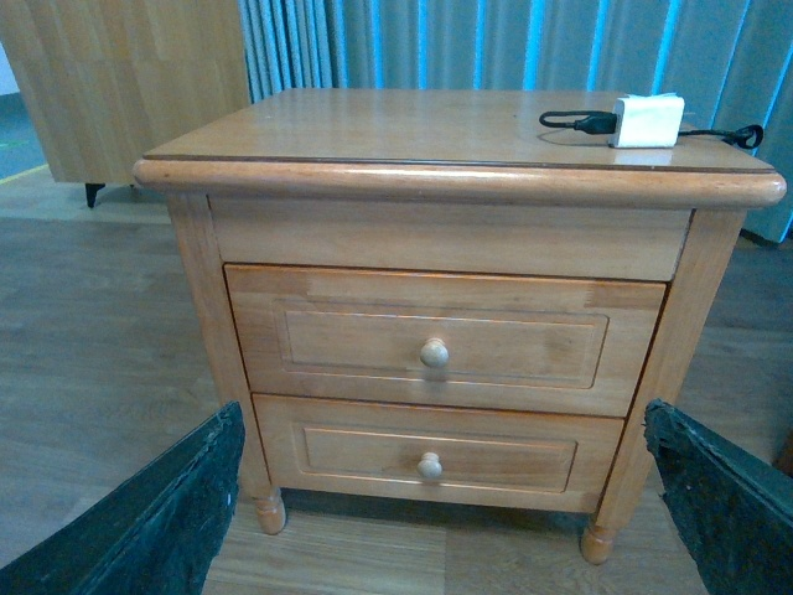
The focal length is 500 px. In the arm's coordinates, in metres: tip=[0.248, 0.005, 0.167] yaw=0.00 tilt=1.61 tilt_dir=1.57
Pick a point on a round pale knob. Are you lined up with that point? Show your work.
Round pale knob: at (433, 352)
Where the gripper would land, going straight down: below the picture
Error right in the picture ≈ 0.018 m
Error up in the picture ≈ 0.283 m
Picture right, in the arm's axes = (cos(yaw), sin(yaw)) = (cos(0.00), sin(0.00)) = (1.000, 0.000)
Picture up, in the arm's axes = (-sin(yaw), cos(yaw)) = (0.000, 1.000)
Move = error right × picture right + error up × picture up = 0.018 × (1.000, 0.000) + 0.283 × (0.000, 1.000) = (0.018, 0.283) m
New position = tip + move = (0.248, 0.005) + (0.018, 0.283) = (0.266, 0.288) m
Distance to move = √(0.018² + 0.283²) = 0.284 m
Lined up (within 0.02 m)? 0.284 ≥ 0.02, so no
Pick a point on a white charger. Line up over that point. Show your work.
White charger: at (647, 120)
Where the gripper would land, going straight down: below the picture
Error right in the picture ≈ 0.185 m
Error up in the picture ≈ 0.322 m
Picture right, in the arm's axes = (cos(yaw), sin(yaw)) = (cos(0.00), sin(0.00)) = (1.000, 0.000)
Picture up, in the arm's axes = (-sin(yaw), cos(yaw)) = (0.000, 1.000)
Move = error right × picture right + error up × picture up = 0.185 × (1.000, 0.000) + 0.322 × (0.000, 1.000) = (0.185, 0.322) m
New position = tip + move = (0.248, 0.005) + (0.185, 0.322) = (0.433, 0.327) m
Distance to move = √(0.185² + 0.322²) = 0.371 m
Lined up to begin with (within 0.02 m)? 0.371 ≥ 0.02, so no
